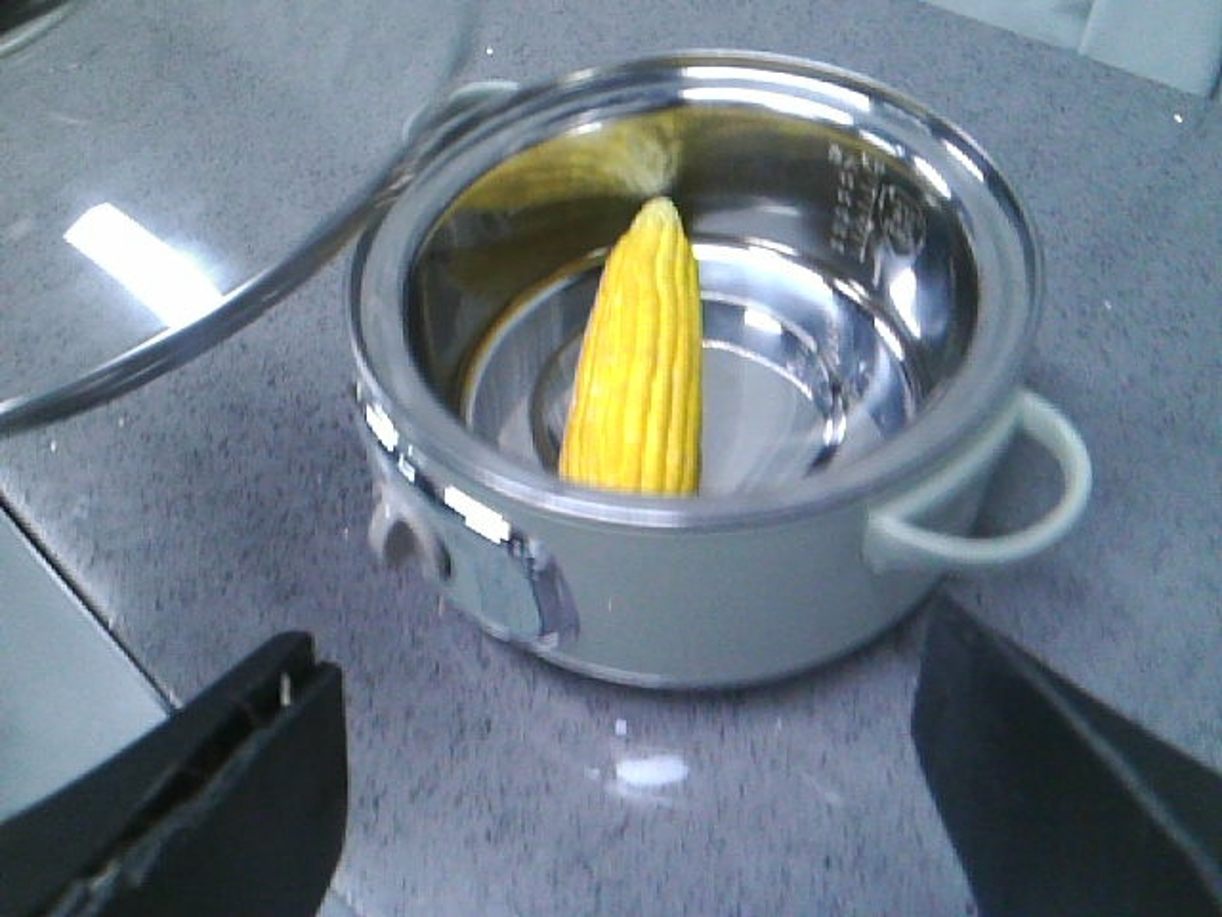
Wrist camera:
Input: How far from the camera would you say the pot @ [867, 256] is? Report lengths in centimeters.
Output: 39.4 cm
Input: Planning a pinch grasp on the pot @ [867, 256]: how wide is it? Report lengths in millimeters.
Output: 221 mm
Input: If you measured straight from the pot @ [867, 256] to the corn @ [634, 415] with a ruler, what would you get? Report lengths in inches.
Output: 5.2 in
